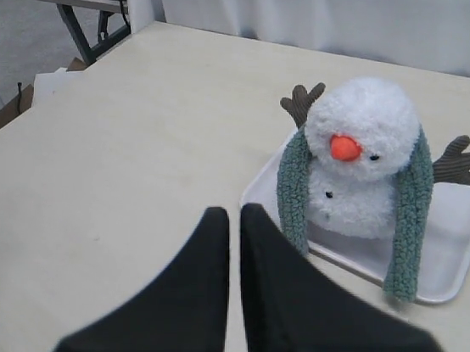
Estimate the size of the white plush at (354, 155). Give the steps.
Physical size: about 16.7 cm
Endpoints: (335, 231), (375, 78)
Size in pixels = sqrt((375 - 335)^2 + (231 - 78)^2) = 158 px
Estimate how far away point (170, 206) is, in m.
0.57
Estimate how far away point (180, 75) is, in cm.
81.9
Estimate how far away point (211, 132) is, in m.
0.67
